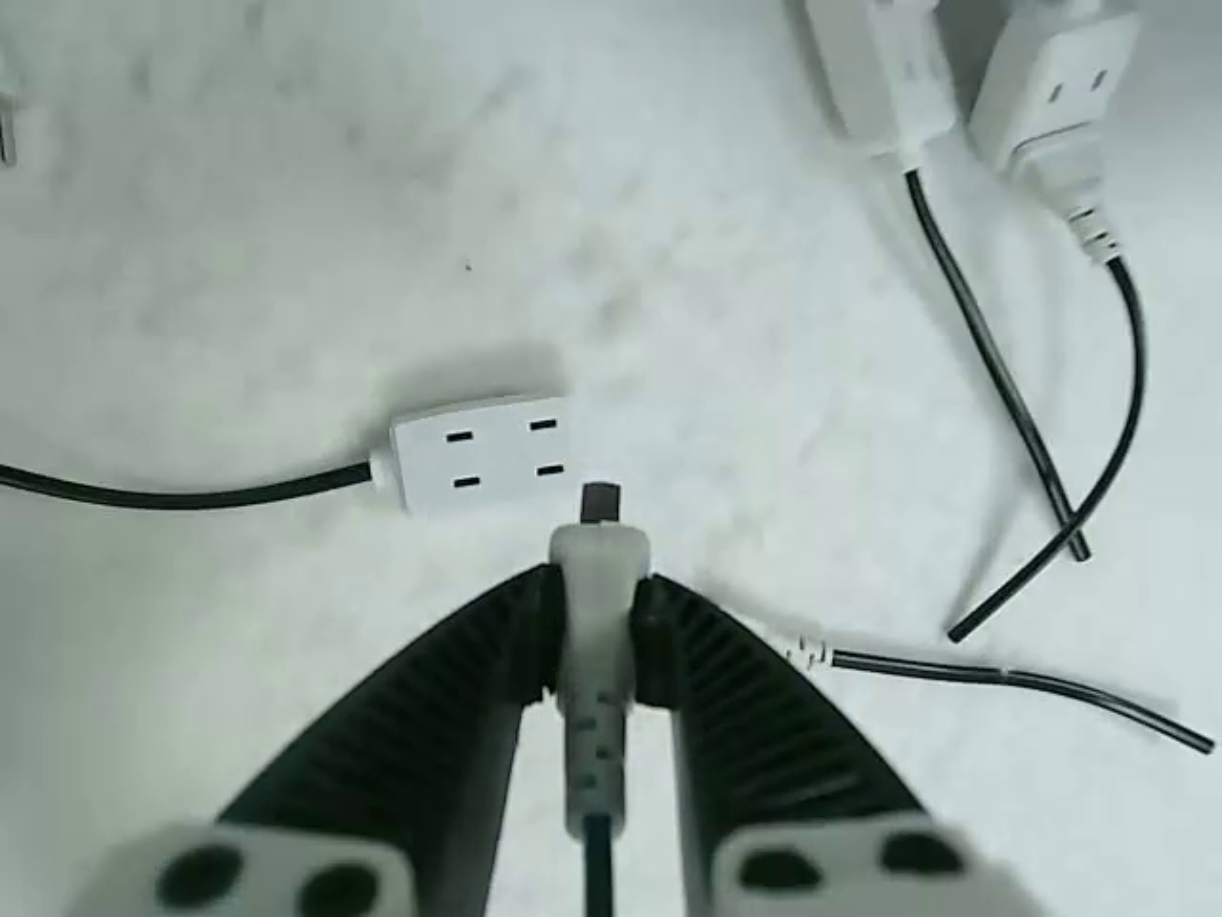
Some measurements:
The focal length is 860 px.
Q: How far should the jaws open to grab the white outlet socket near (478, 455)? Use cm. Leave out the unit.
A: 3.0
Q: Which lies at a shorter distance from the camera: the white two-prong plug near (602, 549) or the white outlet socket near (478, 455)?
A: white two-prong plug
